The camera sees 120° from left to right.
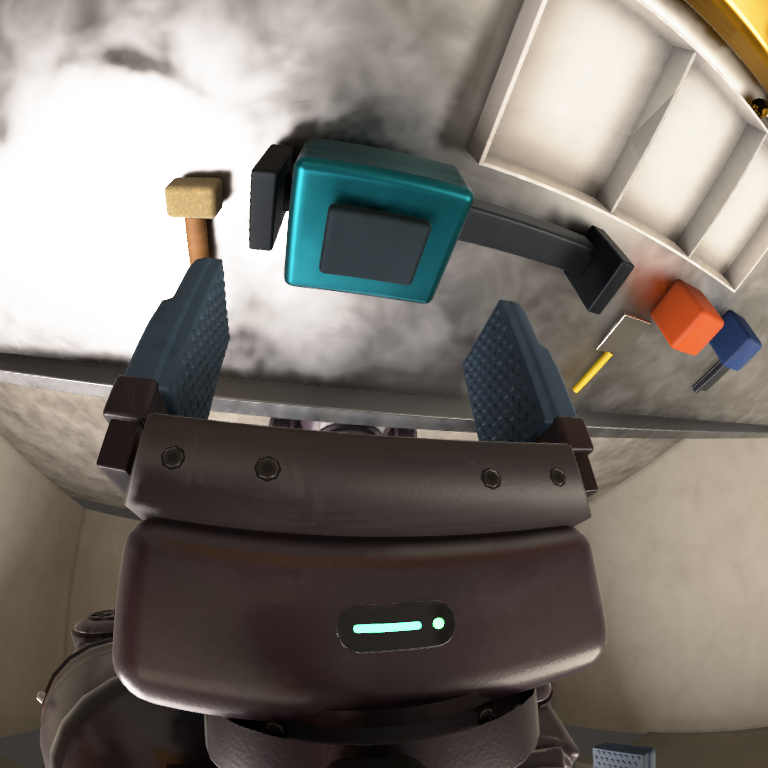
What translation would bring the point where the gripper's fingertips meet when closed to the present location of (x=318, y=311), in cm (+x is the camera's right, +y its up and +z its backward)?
(-4.8, 3.9, -18.1)

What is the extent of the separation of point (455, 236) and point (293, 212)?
0.09 m

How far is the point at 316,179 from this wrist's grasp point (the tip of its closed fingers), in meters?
0.08

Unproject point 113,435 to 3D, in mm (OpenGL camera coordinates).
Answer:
(-57, -11, -62)

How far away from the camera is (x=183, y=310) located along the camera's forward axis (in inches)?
3.40

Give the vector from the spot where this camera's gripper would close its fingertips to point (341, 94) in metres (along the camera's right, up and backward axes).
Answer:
(-0.016, 0.148, -0.040)

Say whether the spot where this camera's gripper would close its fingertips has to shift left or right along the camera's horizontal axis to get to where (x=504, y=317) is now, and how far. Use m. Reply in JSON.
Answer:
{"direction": "right", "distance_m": 0.051}

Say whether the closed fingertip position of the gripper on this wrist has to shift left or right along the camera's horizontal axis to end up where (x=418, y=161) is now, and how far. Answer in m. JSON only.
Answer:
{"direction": "right", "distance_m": 0.028}

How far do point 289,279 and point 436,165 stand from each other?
0.11 metres

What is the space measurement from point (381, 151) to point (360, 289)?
81 millimetres

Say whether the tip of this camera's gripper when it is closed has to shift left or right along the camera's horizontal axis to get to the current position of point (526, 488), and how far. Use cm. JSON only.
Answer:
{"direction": "right", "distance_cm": 3.9}

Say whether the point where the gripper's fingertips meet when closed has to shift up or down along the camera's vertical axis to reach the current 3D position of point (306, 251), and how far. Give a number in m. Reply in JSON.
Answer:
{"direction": "up", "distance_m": 0.047}

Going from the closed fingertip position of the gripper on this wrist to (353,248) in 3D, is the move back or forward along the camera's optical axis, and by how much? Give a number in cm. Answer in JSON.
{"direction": "forward", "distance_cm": 4.6}

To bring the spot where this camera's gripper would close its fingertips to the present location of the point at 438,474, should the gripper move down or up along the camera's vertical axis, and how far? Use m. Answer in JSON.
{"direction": "down", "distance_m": 0.041}

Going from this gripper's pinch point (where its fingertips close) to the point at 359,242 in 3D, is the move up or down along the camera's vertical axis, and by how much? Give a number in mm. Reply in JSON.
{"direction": "up", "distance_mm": 46}

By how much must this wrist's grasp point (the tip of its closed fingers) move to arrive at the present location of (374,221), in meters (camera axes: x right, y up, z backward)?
(0.005, 0.054, -0.035)

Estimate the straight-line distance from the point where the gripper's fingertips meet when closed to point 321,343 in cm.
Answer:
21.9

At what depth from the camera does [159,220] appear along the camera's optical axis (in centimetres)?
22.0

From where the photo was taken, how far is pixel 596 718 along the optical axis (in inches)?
107.86

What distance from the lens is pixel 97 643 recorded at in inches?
4.43
